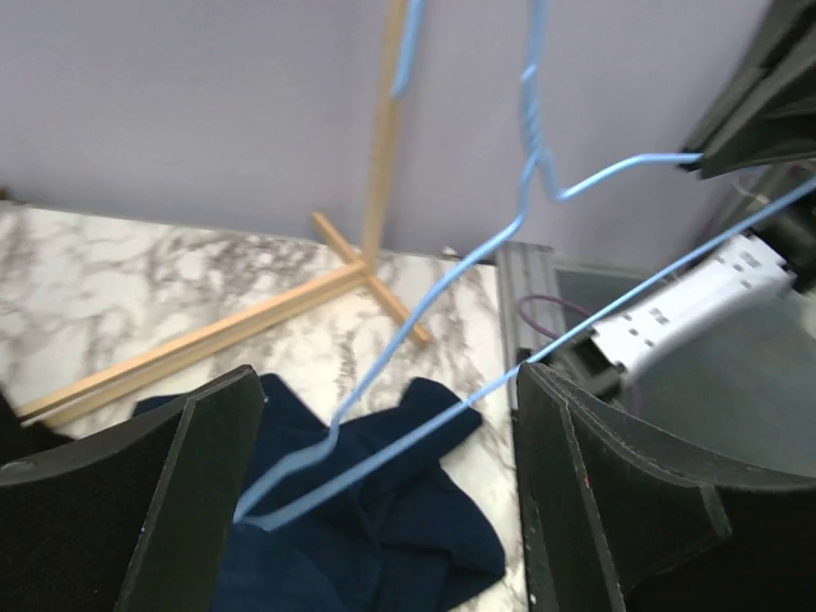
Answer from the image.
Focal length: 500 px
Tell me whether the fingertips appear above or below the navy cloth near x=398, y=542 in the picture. above
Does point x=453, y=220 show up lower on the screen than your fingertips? no
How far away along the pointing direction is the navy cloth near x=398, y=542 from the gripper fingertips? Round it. ~0.05 metres
